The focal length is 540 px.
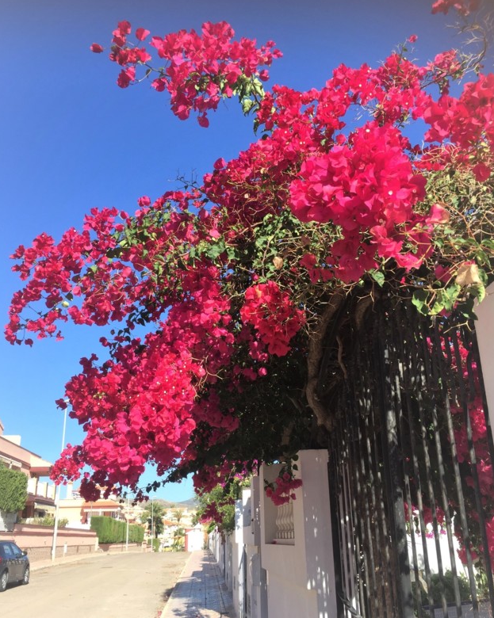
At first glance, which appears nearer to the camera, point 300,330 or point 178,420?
point 178,420

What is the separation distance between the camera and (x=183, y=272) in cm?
366

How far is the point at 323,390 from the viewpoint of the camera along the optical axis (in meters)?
4.56

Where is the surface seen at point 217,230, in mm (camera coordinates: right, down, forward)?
(-188, -501, 3453)

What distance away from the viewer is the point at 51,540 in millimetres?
35426

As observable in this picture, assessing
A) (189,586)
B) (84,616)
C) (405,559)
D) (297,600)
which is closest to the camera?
(405,559)

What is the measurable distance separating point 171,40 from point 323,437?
3.33m

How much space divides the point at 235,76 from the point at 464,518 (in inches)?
101

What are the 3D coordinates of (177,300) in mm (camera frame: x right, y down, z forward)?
(-556, -66, 4286)

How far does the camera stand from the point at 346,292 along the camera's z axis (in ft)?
9.11

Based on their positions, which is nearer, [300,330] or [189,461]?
[300,330]

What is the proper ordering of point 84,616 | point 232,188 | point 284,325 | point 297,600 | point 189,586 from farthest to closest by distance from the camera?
point 189,586 → point 84,616 → point 297,600 → point 232,188 → point 284,325

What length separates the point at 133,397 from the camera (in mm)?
3118

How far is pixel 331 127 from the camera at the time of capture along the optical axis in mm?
3149

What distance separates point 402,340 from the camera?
2.63 meters

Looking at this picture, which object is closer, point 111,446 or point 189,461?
point 111,446

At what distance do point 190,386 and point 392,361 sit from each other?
3.64 ft

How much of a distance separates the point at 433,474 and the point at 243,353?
1681 millimetres

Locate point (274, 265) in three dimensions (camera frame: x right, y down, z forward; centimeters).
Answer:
(15, -23, 289)

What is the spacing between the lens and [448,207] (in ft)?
6.97

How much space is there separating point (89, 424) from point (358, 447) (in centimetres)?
188

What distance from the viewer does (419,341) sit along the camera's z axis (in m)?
2.48

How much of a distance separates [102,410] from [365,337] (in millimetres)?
1805
